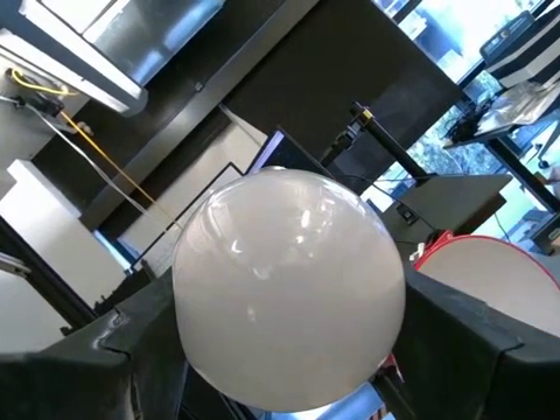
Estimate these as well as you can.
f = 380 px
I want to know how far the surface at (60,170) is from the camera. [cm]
about 331.5 centimetres
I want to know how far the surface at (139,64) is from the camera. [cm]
about 284.4 centimetres
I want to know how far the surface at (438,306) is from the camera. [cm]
about 7.6 centimetres
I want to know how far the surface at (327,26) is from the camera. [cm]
about 332.9 centimetres
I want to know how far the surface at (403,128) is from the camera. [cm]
about 335.2 centimetres
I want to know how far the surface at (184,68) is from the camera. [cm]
about 331.5 centimetres
